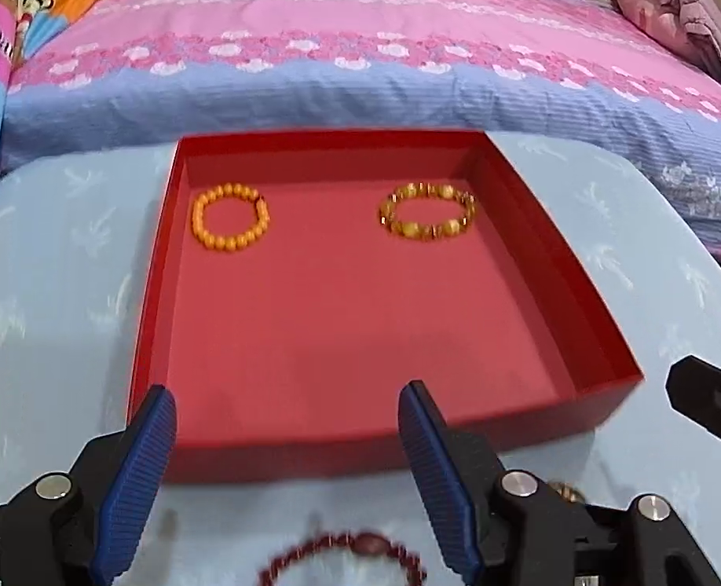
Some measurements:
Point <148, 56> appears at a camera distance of 0.456 meters.
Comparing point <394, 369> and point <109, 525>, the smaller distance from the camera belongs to point <109, 525>.
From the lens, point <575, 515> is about 0.076 meters away.
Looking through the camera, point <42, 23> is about 0.495 meters away.
